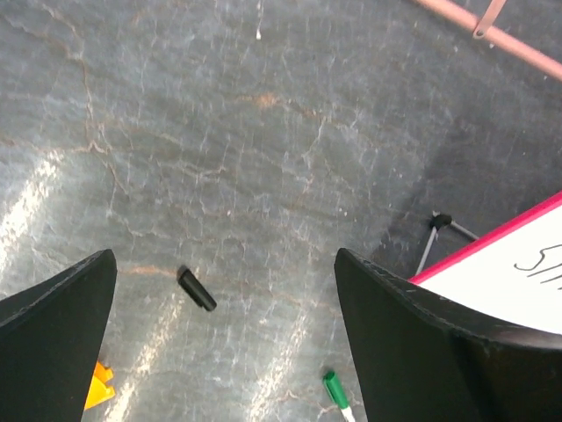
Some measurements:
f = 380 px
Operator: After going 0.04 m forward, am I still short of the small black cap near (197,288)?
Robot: Yes.
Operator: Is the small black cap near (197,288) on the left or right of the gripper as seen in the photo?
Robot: Left.
